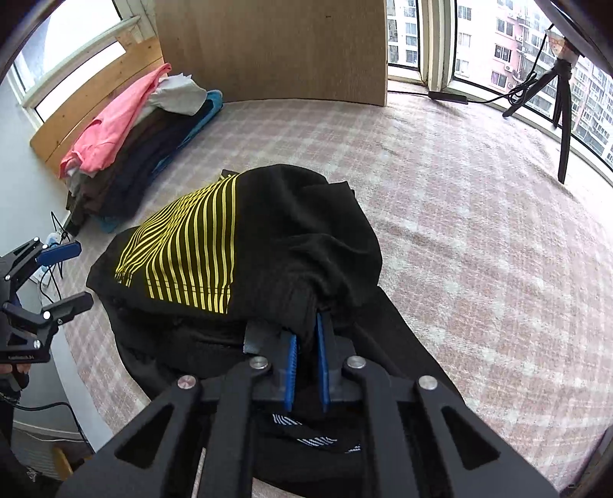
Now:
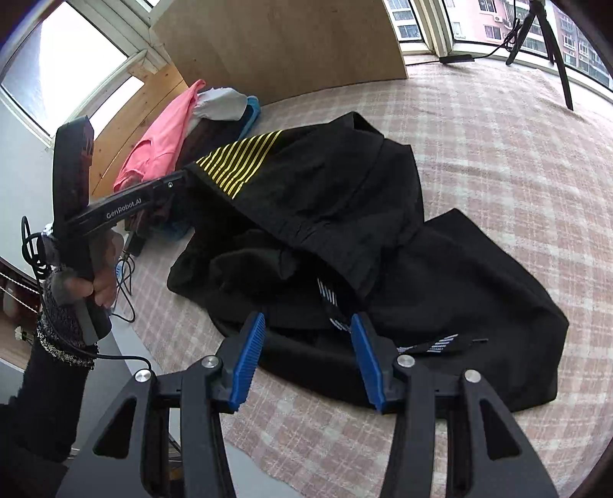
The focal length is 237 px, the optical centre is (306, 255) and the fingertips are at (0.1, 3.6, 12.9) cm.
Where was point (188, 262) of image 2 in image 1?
[105, 266]
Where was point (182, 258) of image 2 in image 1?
[101, 261]
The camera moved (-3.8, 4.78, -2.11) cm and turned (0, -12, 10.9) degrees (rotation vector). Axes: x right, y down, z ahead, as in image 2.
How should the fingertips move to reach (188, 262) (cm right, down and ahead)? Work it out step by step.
In image 1: (105, 266)
Lens distortion: too large to triangulate
Depth ~ 27.5 cm
Right of the camera ~ -15.1 cm
Down from the camera ~ 0.9 cm
From the fingertips = (right, down, depth) - fingertips = (-15.1, 0.9, 27.5) - (0.1, 3.6, 12.9) = (-15.2, -2.7, 14.6) cm
Between the fingers? no
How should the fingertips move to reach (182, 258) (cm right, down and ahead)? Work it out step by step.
In image 1: (101, 261)
Lens distortion: too large to triangulate
Depth ~ 28.3 cm
Right of the camera ~ -16.4 cm
Down from the camera ~ 0.4 cm
From the fingertips = (right, down, depth) - fingertips = (-16.4, 0.4, 28.3) - (0.1, 3.6, 12.9) = (-16.5, -3.2, 15.4) cm
Between the fingers? no
